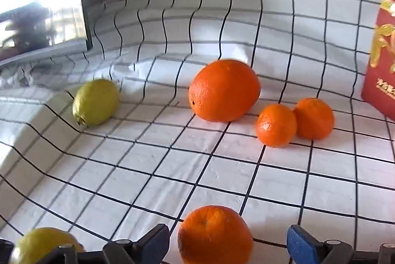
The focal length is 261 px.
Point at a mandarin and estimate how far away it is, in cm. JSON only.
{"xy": [215, 241], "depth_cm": 14.9}
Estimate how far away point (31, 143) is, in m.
0.27
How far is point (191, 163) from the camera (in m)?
0.25
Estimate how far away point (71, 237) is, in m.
0.14
